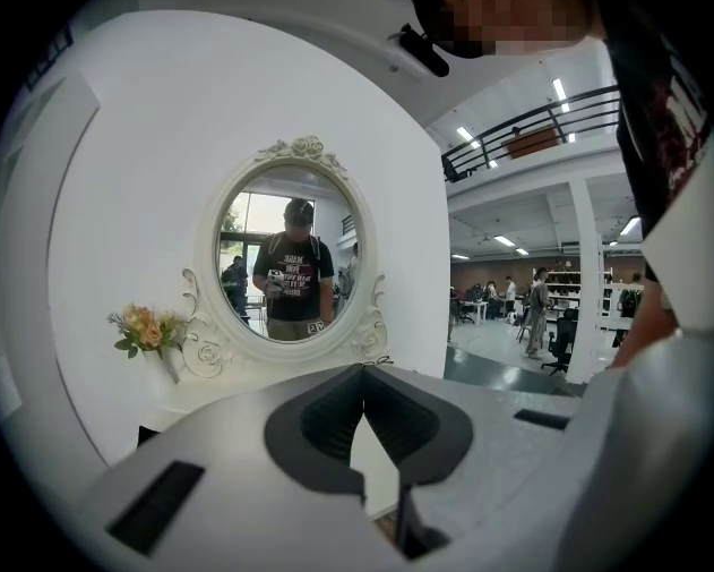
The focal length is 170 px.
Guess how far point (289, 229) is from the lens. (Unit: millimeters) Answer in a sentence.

It's 505 mm away.

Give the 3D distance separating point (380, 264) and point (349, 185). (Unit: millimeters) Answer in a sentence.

They're about 306 mm apart.

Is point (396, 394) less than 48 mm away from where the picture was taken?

no

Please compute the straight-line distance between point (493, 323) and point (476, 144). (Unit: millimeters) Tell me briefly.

Close to 5248 mm.

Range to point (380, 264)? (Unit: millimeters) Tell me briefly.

Maybe 631 mm.

